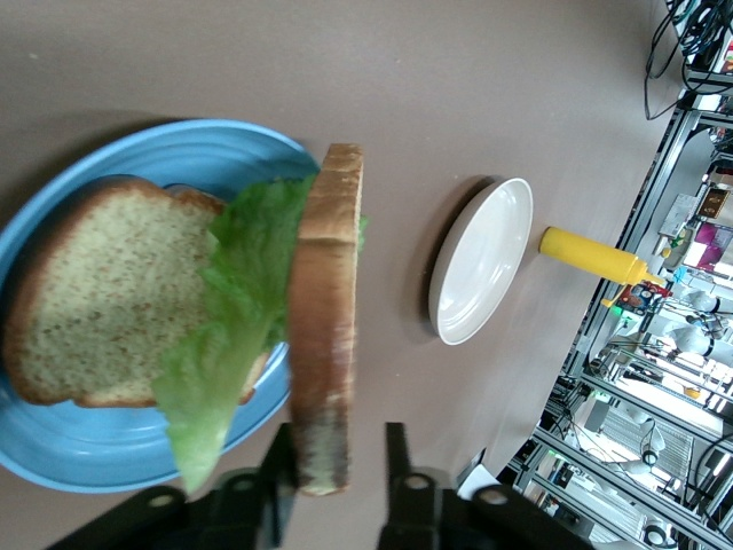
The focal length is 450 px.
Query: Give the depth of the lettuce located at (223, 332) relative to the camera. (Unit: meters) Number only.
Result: 0.206
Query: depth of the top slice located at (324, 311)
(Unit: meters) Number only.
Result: 0.104
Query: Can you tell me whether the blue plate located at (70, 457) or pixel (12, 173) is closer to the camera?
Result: pixel (12, 173)
